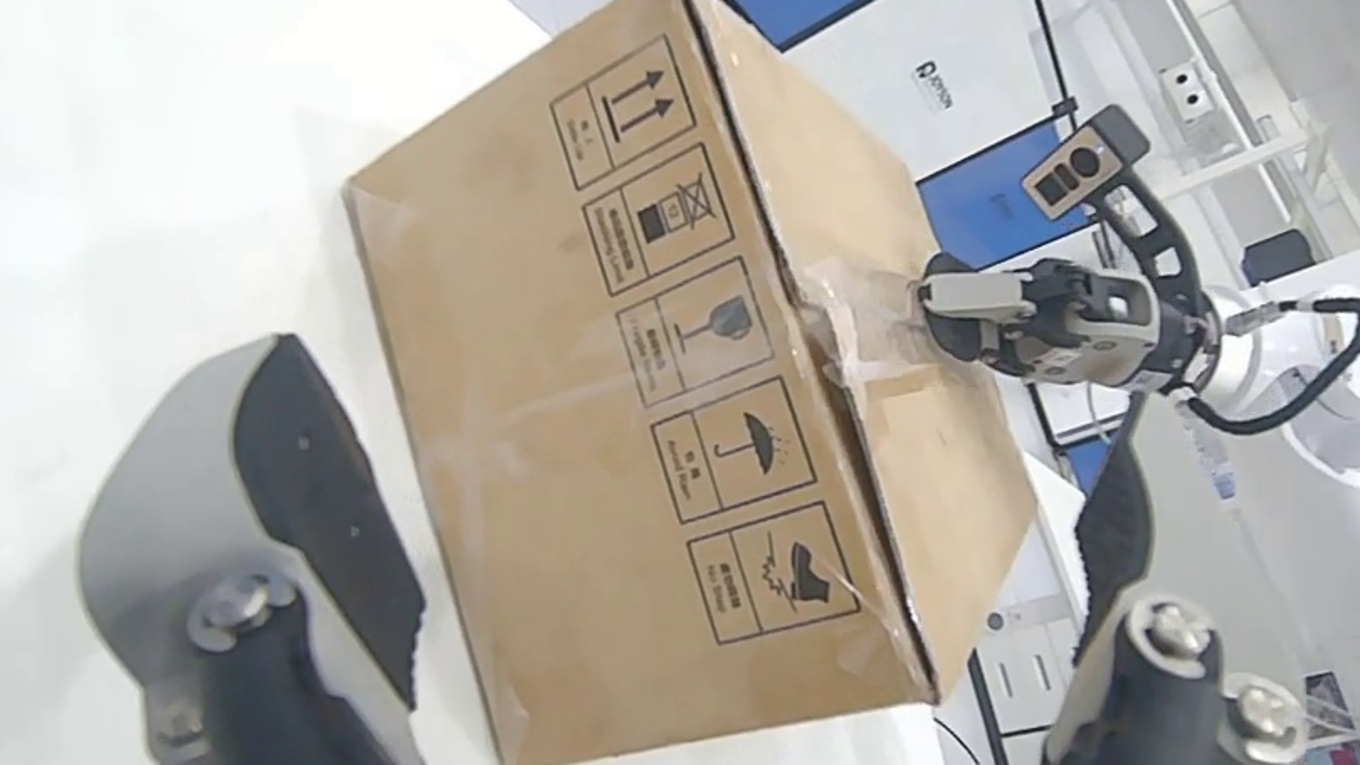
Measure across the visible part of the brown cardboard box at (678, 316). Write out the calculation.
Real span ≈ 23.1 cm
Edge pixels: (595, 15), (791, 720)
Apparent span = √((791 - 595)² + (720 - 15)²) = 732 px
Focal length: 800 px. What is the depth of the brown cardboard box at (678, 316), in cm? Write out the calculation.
Depth = focal length × real span / apparent span = 800 × 23.1 / 732 = 25.2 cm
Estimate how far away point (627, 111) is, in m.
0.26
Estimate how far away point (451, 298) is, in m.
0.29
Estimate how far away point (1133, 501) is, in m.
0.10
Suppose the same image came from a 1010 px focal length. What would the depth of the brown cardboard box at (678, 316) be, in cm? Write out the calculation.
Depth = focal length × real span / apparent span = 1010 × 23.1 / 732 = 31.9 cm
